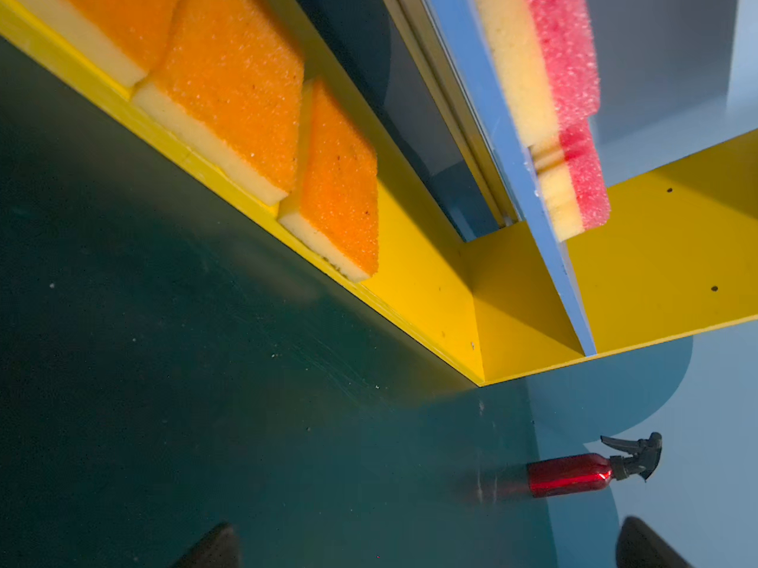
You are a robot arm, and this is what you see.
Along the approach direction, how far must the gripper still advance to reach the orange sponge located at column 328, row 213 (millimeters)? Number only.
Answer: 156
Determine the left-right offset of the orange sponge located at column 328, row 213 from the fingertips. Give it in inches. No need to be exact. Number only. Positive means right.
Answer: -2
